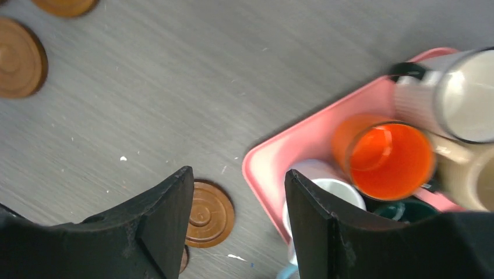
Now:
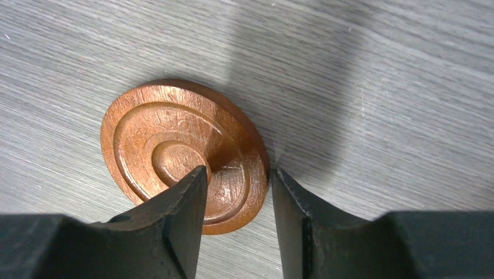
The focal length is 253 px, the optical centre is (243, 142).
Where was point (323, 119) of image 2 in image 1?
[296, 48]
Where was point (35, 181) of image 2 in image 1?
[114, 63]
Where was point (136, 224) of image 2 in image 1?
on the gripper
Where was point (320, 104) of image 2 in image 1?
[297, 41]
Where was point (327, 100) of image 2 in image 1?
[300, 40]
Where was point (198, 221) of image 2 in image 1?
on the gripper
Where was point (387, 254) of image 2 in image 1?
on the gripper
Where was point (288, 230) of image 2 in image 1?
on the gripper
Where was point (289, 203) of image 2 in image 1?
on the gripper
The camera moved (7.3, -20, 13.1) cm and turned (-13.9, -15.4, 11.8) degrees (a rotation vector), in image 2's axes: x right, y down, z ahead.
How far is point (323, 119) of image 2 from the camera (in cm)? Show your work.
In image 1: (296, 48)
Lens distortion: small
Without the rotation = (296, 48) rotated by (13.9, 15.4, -11.8) degrees = (353, -64)
Disparity in y = -64 - 119 = -183 px
Pixels from centre = -64 - 142 = -206 px
Depth = (focal length × move down - pixels from centre × move ahead) / disparity = (253 × (-20) - (-206) × 13.1) / (-183) = (-5060 - (-2698.6)) / (-183) = -2361.4 / (-183) = 12.9 cm
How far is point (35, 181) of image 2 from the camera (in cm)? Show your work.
In image 1: (114, 63)
Lens distortion: small
Without the rotation = (114, 63) rotated by (13.9, 15.4, -11.8) degrees = (164, 24)
Disparity in y = 24 - 181 = -157 px
Pixels from centre = 24 - 142 = -118 px
Depth = (focal length × move down - pixels from centre × move ahead) / disparity = (253 × (-20) - (-118) × 13.1) / (-157) = (-5060 - (-1545.8)) / (-157) = -3514.2 / (-157) = 22.4 cm
